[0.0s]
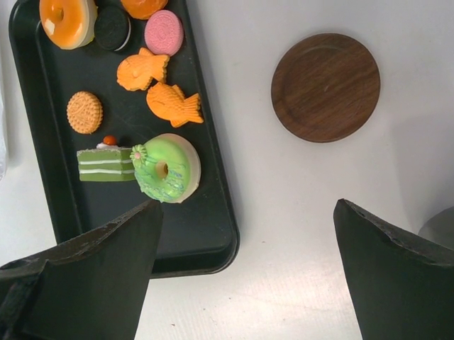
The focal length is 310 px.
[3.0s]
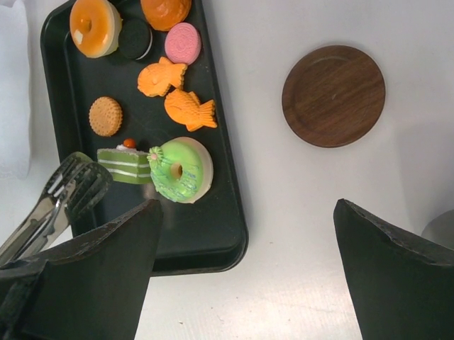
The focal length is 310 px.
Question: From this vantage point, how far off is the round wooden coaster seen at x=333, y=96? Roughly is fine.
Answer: 27 cm.

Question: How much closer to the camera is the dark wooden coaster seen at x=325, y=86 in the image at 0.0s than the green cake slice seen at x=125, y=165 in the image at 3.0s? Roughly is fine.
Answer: 8 cm.

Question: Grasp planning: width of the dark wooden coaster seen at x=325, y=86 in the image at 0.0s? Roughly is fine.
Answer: 9 cm.

